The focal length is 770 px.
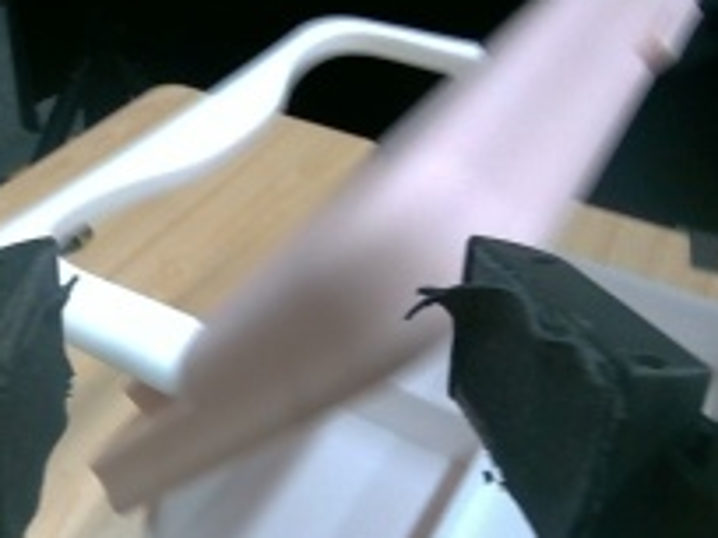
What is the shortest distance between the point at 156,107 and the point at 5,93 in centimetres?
158.0

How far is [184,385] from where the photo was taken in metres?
0.163

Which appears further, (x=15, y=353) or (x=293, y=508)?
(x=293, y=508)

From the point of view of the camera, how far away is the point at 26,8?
1395 mm

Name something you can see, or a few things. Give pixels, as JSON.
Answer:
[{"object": "lid", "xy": [452, 212]}]

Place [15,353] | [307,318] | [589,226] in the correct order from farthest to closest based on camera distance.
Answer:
[589,226] > [307,318] > [15,353]

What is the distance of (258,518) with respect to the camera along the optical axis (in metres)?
0.263

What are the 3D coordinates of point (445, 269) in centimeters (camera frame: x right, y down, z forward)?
(1.5, 0.0, 14.8)

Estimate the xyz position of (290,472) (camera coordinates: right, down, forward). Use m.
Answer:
(-0.026, 0.076, 0.281)

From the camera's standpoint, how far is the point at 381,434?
1.007 ft

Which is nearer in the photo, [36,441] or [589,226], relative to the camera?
[36,441]

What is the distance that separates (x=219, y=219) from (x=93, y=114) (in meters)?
1.146

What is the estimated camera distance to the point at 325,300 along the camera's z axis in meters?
0.147

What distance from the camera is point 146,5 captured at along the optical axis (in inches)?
54.86

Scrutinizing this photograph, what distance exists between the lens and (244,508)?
0.871 ft

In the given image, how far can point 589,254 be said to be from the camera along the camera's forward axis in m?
0.573

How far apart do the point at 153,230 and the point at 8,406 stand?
0.498 metres
